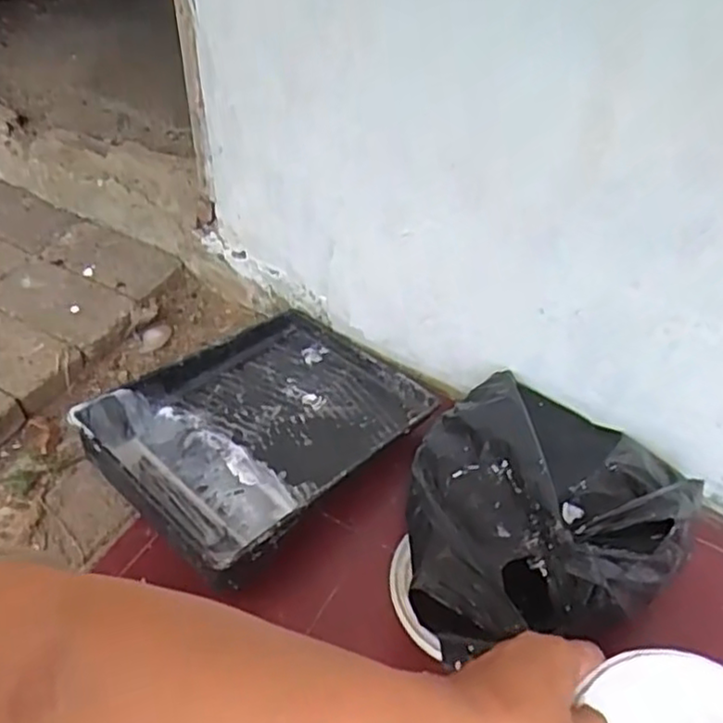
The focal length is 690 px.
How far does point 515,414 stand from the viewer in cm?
74.0

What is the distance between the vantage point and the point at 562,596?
0.57 meters

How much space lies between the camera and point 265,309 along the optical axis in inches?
40.56

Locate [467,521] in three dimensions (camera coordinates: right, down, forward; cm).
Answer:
(10.7, 16.1, 68.8)

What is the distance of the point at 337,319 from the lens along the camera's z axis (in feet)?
3.13

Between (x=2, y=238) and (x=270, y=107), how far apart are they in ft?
1.91

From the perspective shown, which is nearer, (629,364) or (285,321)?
(629,364)

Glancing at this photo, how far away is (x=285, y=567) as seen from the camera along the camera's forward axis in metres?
0.77

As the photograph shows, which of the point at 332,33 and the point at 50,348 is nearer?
the point at 332,33

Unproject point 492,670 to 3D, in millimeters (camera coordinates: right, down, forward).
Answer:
(82, 194, 430)

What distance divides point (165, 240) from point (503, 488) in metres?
0.68

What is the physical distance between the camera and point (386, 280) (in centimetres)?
87.8

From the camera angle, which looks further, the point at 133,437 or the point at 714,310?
the point at 133,437

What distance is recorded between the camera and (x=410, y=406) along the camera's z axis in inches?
34.69

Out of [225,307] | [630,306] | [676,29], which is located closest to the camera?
[676,29]

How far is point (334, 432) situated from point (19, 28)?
1.57 meters

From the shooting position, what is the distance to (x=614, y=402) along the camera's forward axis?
816 millimetres

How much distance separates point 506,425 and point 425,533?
0.499 ft

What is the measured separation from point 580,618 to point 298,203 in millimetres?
592

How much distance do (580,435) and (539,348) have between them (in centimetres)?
11.4

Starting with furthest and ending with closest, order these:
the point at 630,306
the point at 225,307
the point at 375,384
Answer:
the point at 225,307 > the point at 375,384 > the point at 630,306

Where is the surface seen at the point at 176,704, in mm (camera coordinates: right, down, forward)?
(-83, 154, 307)

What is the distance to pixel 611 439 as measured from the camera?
82.4 centimetres
